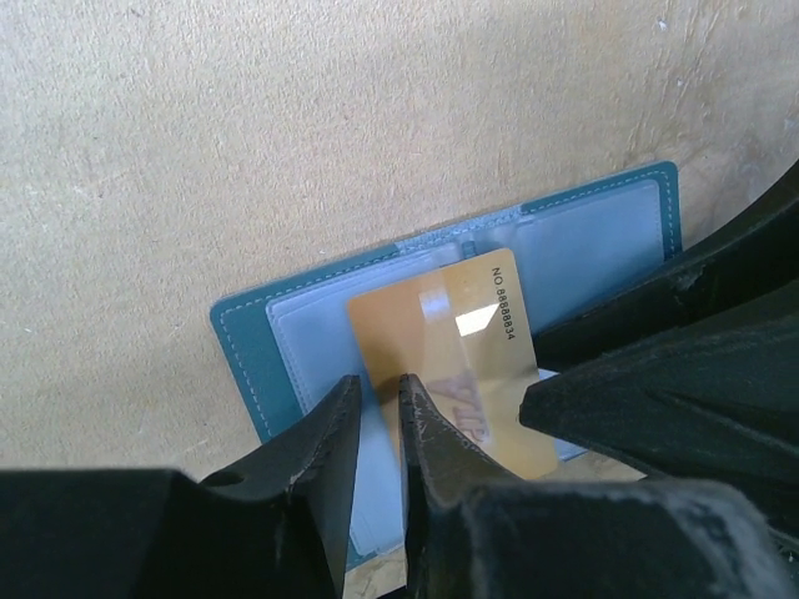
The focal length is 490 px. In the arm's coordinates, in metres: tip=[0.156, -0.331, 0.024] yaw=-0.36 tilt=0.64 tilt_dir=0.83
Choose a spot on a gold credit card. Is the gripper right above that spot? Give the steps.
Gold credit card: pixel (451, 325)
Where the gripper would land: (375, 378)
Error right in the image ≈ 0.024 m
Error up in the image ≈ 0.016 m
Image right, in the arm's axes = (cos(yaw), sin(yaw)) = (cos(-0.36), sin(-0.36)) = (0.936, -0.352)
Image up, in the arm's axes = (-sin(yaw), cos(yaw)) = (0.352, 0.936)
Move = error right · image right + error up · image up = 0.024 · (0.936, -0.352) + 0.016 · (0.352, 0.936) = (0.028, 0.007) m
Target = tip + move = (0.156, -0.331) + (0.028, 0.007) = (0.184, -0.324) m
Length of the move = √(0.028² + 0.007²) = 0.029 m
Lined up (within 0.02 m)? 0.029 ≥ 0.02, so no
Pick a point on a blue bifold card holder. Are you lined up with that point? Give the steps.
Blue bifold card holder: pixel (583, 242)
Where the gripper would land: (375, 378)
Error right in the image ≈ 0.071 m
Error up in the image ≈ 0.042 m
Image right, in the arm's axes = (cos(yaw), sin(yaw)) = (cos(-0.36), sin(-0.36)) = (0.936, -0.352)
Image up, in the arm's axes = (-sin(yaw), cos(yaw)) = (0.352, 0.936)
Move = error right · image right + error up · image up = 0.071 · (0.936, -0.352) + 0.042 · (0.352, 0.936) = (0.081, 0.014) m
Target = tip + move = (0.156, -0.331) + (0.081, 0.014) = (0.237, -0.317) m
Length of the move = √(0.081² + 0.014²) = 0.082 m
Lined up (within 0.02 m)? 0.082 ≥ 0.02, so no
